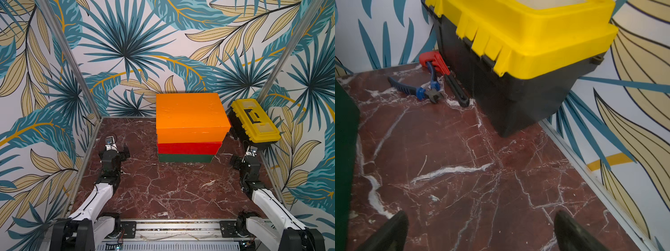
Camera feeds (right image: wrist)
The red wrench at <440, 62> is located 39.5 centimeters from the end effector's fingertips.
